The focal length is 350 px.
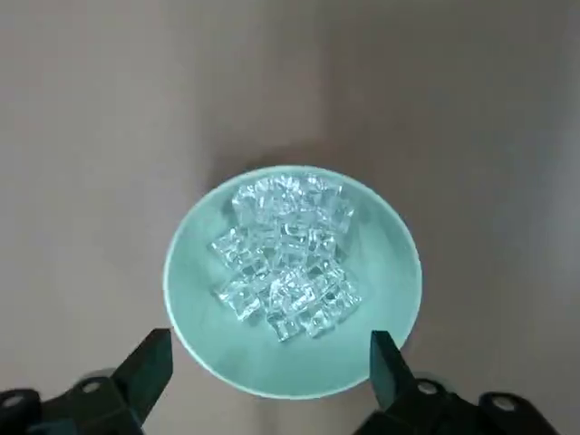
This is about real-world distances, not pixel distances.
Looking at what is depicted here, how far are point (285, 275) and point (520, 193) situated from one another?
0.156 metres

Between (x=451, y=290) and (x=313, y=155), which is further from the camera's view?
(x=451, y=290)

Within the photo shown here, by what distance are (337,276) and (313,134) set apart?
3.53 inches

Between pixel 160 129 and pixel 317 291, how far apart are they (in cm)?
14.0

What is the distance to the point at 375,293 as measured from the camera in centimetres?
21.2

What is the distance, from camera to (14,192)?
22.0 cm

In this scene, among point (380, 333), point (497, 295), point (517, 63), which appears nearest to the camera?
point (380, 333)

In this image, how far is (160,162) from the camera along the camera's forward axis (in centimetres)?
21.9

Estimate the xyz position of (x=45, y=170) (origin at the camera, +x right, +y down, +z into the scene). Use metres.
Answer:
(-0.152, -0.032, 0.216)

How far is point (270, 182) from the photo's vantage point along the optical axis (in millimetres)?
203

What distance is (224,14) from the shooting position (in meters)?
0.194

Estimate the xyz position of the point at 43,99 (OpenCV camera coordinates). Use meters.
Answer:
(-0.146, -0.073, 0.205)

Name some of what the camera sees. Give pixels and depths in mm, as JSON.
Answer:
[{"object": "pale green dish", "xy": [399, 291], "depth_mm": 195}]

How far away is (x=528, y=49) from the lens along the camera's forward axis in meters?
0.196

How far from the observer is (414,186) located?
0.726 feet

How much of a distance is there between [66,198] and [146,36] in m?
0.111

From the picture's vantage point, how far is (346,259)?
0.221 m

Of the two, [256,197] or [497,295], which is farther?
[497,295]
